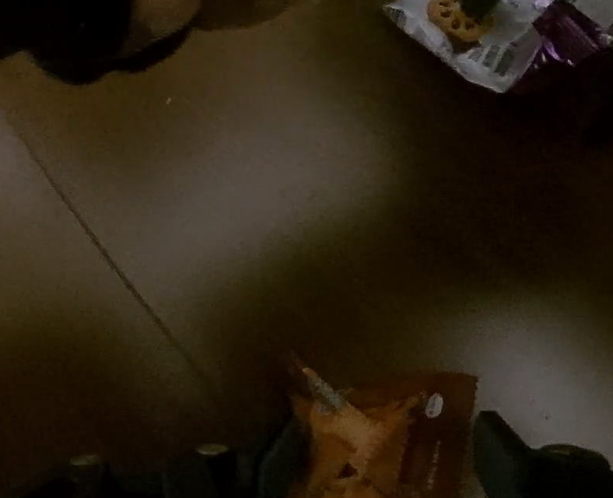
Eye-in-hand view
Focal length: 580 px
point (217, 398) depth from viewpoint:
19.7 centimetres
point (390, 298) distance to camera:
19.7 centimetres
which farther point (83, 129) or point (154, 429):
point (83, 129)
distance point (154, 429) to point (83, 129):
12.5 centimetres
